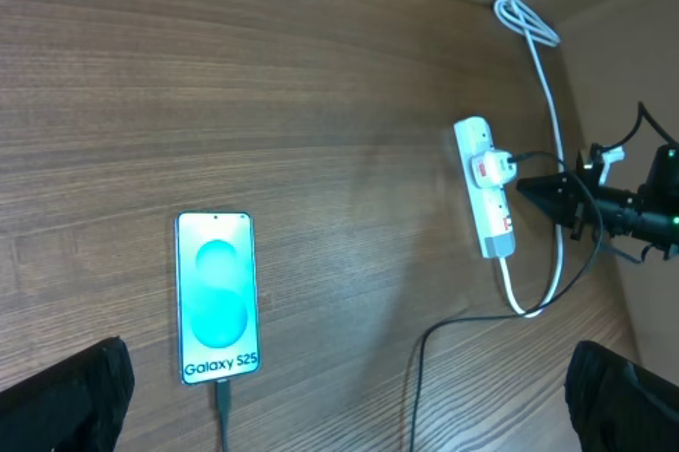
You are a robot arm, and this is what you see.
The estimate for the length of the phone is 143 millimetres.
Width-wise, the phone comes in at 67 millimetres.
